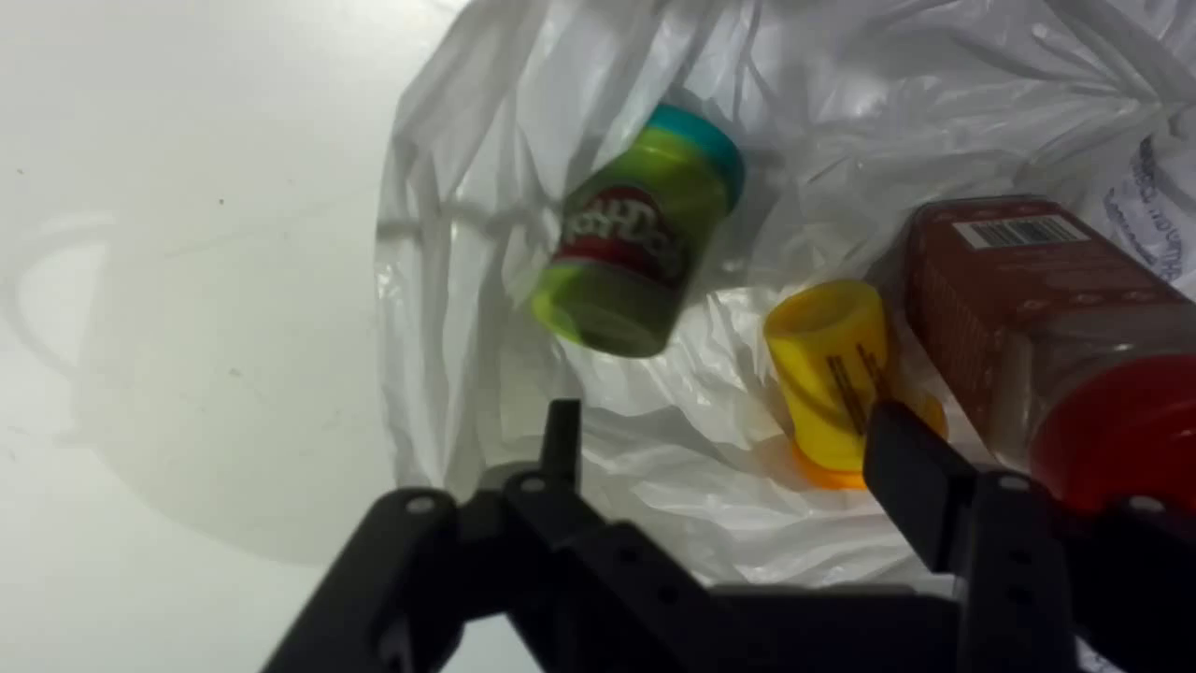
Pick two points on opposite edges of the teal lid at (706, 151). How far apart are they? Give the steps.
True size ≈ 3.5 cm
Endpoints: (661, 103), (742, 188)
Size in the image = √((742 - 661)² + (188 - 103)²) = 117 px
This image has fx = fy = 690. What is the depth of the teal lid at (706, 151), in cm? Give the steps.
Depth = focal length × true size / size in the image = 690 × 3.5 / 117 = 20.6 cm
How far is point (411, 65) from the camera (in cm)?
20.7
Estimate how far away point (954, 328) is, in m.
0.185
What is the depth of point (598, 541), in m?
0.097
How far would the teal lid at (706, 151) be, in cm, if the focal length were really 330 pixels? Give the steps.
Depth = focal length × true size / size in the image = 330 × 3.5 / 117 = 9.9 cm
